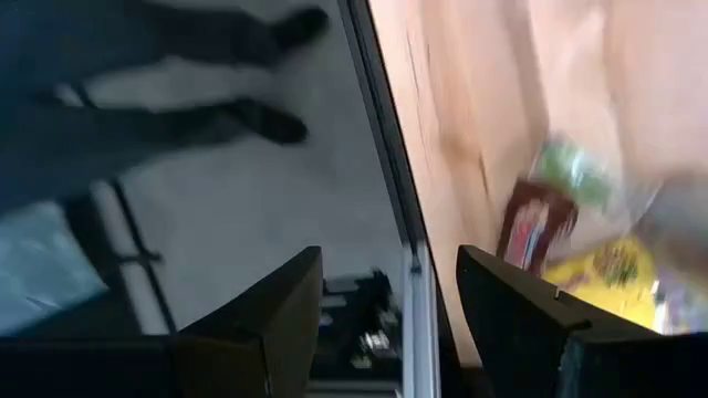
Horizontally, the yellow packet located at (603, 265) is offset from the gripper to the right.
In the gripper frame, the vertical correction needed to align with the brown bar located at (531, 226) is 4.7 cm down.
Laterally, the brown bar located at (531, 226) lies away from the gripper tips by 10.5 cm right.
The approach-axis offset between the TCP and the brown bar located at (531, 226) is 12.6 cm.
